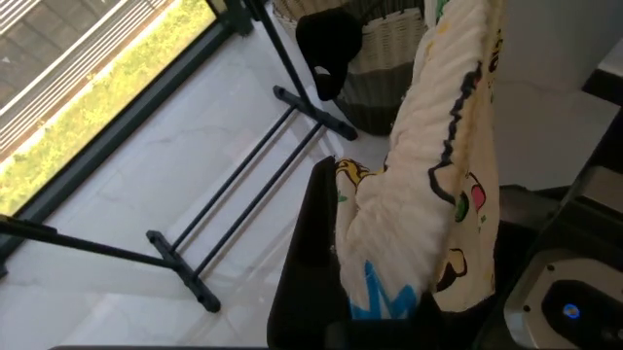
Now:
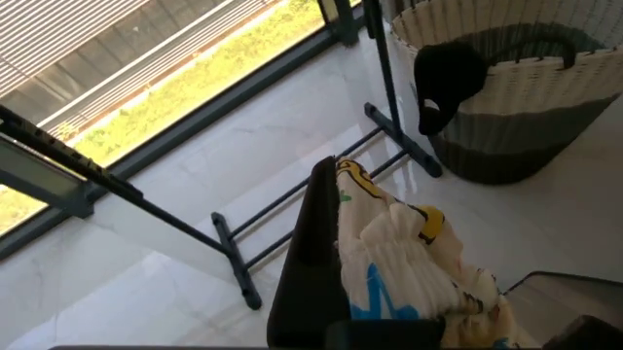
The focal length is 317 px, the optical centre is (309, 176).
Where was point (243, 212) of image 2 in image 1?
[180, 222]
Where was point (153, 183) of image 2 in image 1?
[72, 220]
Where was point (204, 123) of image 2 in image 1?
[116, 145]
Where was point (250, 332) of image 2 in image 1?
[216, 335]
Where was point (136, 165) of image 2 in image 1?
[46, 207]
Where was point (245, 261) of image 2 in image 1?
[193, 268]
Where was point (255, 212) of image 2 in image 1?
[192, 219]
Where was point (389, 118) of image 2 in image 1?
[297, 95]
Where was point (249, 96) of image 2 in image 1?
[157, 106]
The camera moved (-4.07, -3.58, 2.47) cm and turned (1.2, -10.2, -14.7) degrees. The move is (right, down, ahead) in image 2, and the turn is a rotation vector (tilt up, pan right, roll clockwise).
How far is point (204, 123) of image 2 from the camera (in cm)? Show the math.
In image 1: (116, 145)
Lens distortion: small
With the camera's turn undone = (116, 145) rotated by (-1.2, 10.2, 14.7) degrees = (198, 117)
Disparity in x = 198 - 204 = -6 px, too small to triangulate
Depth by eye ≈ 132.3 cm
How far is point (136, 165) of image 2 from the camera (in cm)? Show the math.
In image 1: (46, 207)
Lens distortion: small
With the camera's turn undone = (46, 207) rotated by (-1.2, 10.2, 14.7) degrees = (129, 156)
Disparity in y = 156 - 165 = -9 px, too small to triangulate
Depth by eye ≈ 128.7 cm
